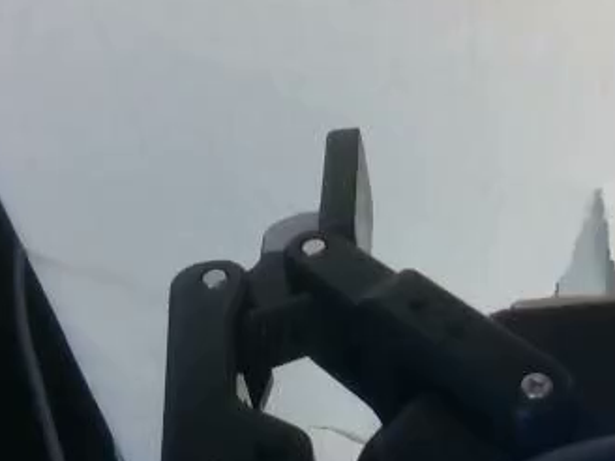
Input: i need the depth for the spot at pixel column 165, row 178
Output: Roughly 708 millimeters.
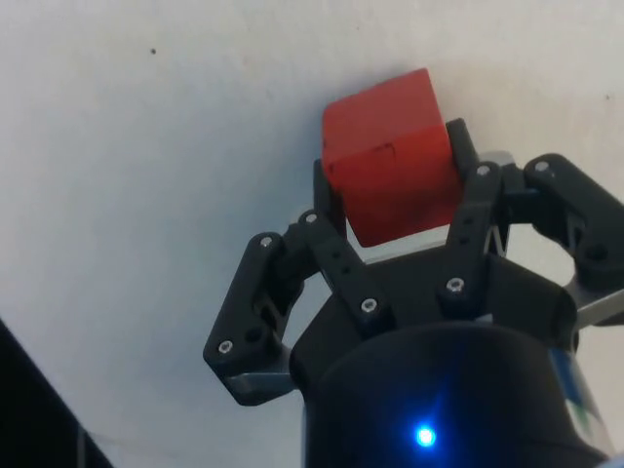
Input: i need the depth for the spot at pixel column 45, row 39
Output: Roughly 276 millimeters.
